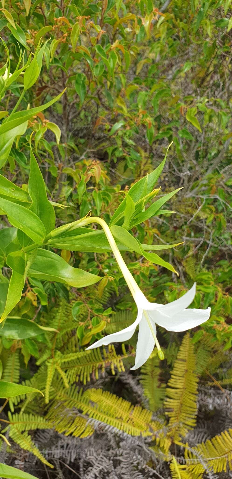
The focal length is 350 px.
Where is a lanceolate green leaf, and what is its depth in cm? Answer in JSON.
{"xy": [39, 197], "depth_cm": 44.1}
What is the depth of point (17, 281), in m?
0.408
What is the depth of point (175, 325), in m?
0.328
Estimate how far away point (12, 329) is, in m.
0.649
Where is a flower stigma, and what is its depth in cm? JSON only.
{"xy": [154, 336], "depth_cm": 36.2}
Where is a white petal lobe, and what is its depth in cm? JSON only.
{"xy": [118, 334], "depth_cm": 31.0}
